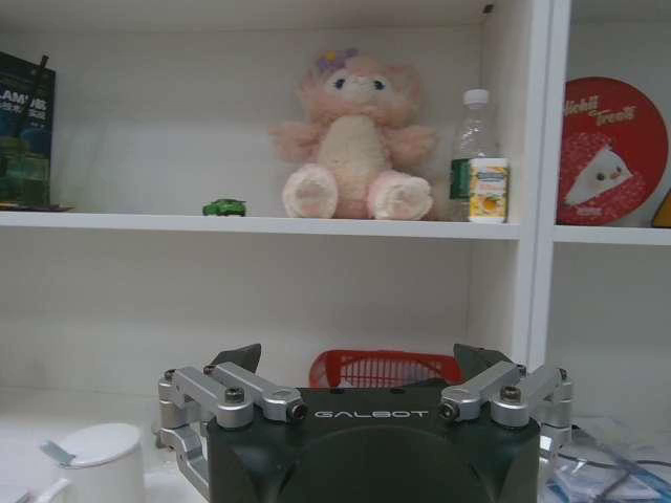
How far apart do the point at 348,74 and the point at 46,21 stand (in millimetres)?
532

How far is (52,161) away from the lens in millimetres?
766

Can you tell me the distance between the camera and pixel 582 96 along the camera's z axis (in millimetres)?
598

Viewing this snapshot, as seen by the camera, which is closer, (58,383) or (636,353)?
(636,353)

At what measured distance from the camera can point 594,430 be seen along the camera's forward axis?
656 millimetres

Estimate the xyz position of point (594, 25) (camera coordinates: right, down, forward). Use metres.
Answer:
(0.412, -0.371, 0.654)

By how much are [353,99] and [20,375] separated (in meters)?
0.83

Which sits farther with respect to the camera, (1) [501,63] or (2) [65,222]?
(1) [501,63]

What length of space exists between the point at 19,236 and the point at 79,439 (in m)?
0.52

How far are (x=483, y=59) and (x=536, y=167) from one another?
29.4cm

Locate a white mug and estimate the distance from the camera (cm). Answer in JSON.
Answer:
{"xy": [100, 461], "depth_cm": 41.9}

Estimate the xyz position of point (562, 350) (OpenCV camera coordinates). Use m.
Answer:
(0.389, 0.160, 0.709)

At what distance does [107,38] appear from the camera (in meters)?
0.73

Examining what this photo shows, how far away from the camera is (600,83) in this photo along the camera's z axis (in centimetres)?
59.5

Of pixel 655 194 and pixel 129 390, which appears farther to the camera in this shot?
pixel 129 390

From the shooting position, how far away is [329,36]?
692mm

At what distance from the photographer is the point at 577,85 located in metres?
0.60

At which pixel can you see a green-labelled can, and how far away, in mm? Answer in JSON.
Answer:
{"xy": [459, 179], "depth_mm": 558}

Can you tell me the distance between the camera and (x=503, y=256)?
524mm
